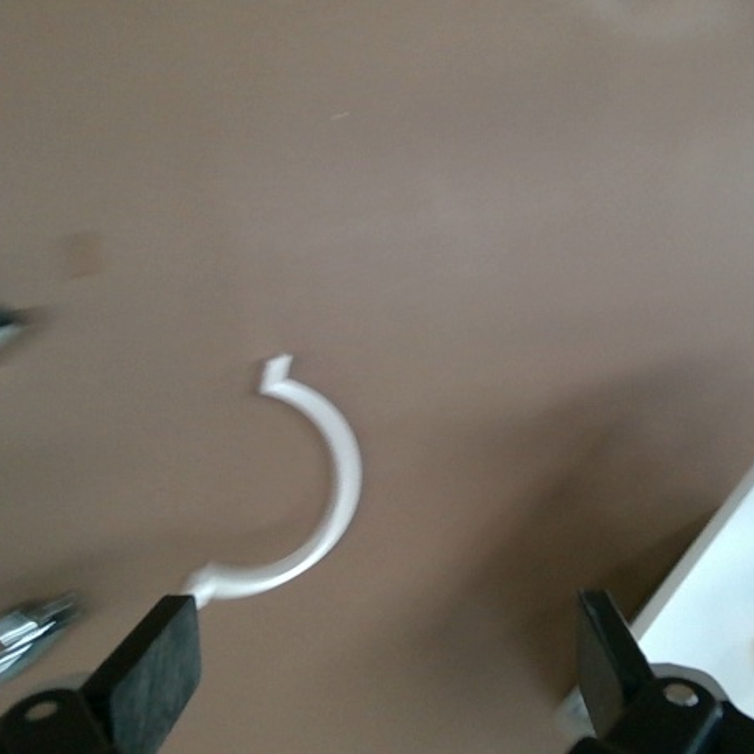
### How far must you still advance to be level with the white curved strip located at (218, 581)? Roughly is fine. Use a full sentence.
The remaining forward travel before the fingers are even with the white curved strip located at (218, 581) is 302 millimeters.

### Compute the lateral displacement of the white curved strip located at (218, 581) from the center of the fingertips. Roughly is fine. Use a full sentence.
To line the gripper up with the white curved strip located at (218, 581), it needs to move 149 millimeters left.

